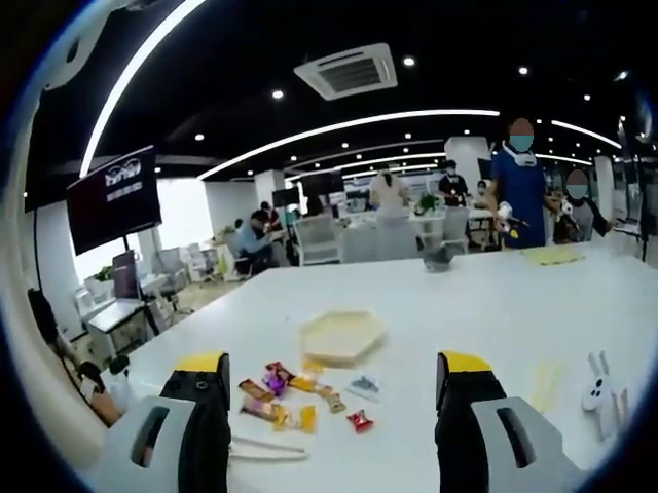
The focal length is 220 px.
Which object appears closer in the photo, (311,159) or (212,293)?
(212,293)

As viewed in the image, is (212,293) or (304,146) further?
(304,146)

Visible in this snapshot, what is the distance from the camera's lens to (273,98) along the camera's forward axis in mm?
2485

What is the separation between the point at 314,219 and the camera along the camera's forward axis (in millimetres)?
2237

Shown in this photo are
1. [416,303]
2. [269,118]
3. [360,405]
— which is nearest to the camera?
[360,405]

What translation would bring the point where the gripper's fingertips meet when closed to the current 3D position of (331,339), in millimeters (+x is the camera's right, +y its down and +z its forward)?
(-14, 162, 397)

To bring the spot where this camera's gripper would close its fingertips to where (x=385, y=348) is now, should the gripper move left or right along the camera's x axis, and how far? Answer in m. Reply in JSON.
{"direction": "right", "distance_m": 0.109}

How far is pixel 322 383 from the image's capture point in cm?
38.2

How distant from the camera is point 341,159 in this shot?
5355mm

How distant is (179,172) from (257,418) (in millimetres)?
5881

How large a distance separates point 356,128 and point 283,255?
360.9cm

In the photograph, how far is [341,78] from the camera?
1805 mm

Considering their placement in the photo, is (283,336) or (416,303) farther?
(416,303)

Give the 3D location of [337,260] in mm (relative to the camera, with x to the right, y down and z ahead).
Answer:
(54, 69, 2387)

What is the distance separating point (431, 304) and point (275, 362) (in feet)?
1.565

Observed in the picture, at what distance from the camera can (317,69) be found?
1.585 m

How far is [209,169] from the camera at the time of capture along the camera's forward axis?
4.711 m

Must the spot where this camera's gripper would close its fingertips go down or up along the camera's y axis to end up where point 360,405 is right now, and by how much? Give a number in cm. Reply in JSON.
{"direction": "down", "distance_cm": 20.9}

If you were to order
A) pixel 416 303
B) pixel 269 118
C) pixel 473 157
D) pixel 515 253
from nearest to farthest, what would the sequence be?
pixel 416 303 < pixel 515 253 < pixel 269 118 < pixel 473 157

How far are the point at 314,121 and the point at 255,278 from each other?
11.611ft

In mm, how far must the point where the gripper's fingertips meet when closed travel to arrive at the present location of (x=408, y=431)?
262

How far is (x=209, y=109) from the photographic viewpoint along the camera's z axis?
2.249 meters

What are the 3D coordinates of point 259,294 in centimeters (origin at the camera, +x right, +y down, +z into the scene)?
(-33.5, 18.4, 95.0)

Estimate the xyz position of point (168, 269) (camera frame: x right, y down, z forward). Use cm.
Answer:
(-234.5, 22.1, 245.5)

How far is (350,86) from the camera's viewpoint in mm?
1992

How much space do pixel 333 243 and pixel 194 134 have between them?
312.2 centimetres

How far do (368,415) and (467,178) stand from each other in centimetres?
566.8
